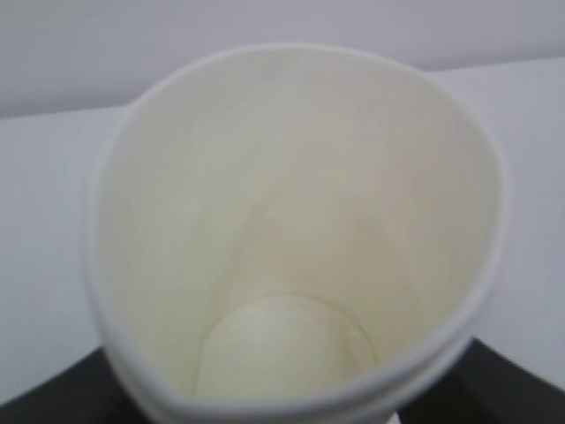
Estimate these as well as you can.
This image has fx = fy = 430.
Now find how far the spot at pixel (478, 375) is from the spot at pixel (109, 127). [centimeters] ~32.8 centimeters.
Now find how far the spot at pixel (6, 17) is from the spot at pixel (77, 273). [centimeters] ~20.8 centimeters.
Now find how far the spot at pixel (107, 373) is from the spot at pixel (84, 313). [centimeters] ~14.4 centimeters.
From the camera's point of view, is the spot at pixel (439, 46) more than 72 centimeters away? No.
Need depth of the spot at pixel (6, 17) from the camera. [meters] ~0.309 meters.
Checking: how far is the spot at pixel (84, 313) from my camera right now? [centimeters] ~20.2 centimeters.
